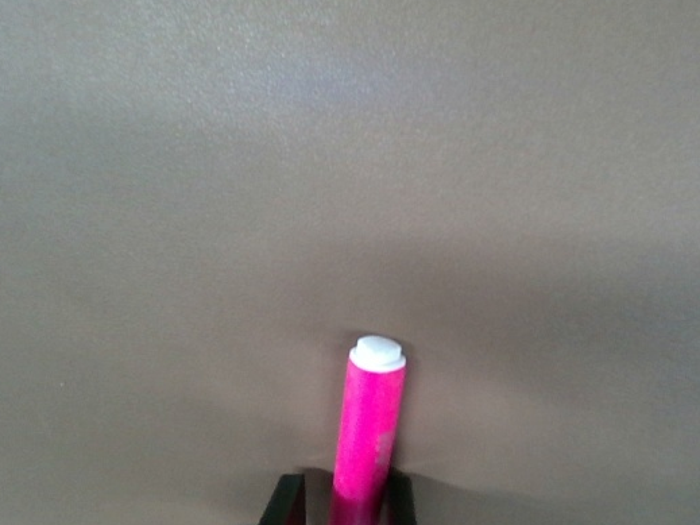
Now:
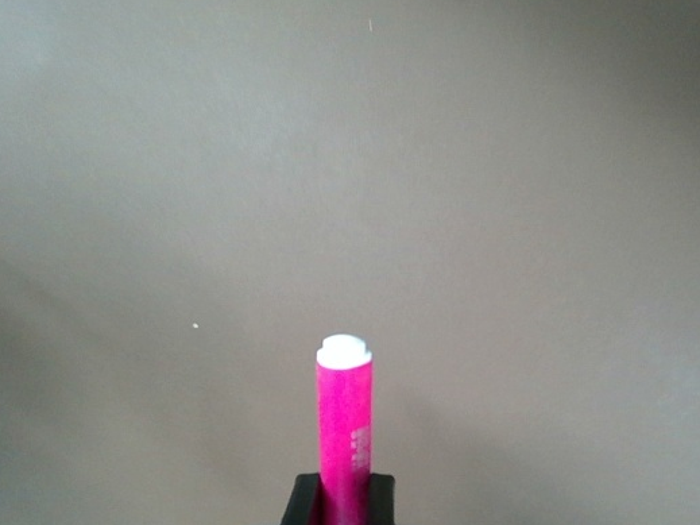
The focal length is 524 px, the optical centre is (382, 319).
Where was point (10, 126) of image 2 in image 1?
out of view
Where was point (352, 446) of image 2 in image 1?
moved
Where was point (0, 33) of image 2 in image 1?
out of view
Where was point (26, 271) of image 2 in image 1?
out of view
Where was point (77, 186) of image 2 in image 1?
out of view
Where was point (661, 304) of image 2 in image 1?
out of view
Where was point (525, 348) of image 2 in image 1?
[658, 76]
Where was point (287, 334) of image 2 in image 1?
[107, 230]
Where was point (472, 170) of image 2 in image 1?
out of view
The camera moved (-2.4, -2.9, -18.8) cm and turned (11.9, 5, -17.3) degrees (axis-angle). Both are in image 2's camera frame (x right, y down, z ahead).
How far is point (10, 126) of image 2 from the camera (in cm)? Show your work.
Match in image 1: out of view, so can't triangulate
Depth by eye ≈ 34.5 cm
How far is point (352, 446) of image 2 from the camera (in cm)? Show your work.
Match in image 1: it moved, so can't triangulate
Depth by eye ≈ 13.9 cm
